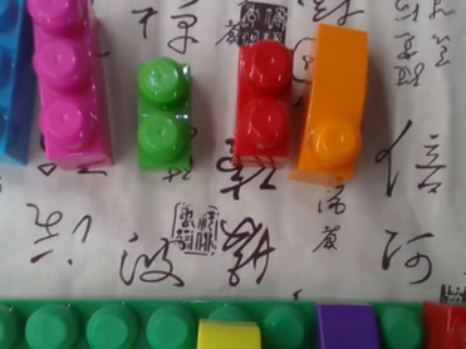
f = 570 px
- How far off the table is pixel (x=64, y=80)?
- 0.054 m
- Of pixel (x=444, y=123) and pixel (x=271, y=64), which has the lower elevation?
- pixel (x=444, y=123)
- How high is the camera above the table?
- 0.347 m
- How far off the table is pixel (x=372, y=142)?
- 0.000 m
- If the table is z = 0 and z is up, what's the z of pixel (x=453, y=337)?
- 0.057 m
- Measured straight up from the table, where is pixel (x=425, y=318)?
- 0.028 m
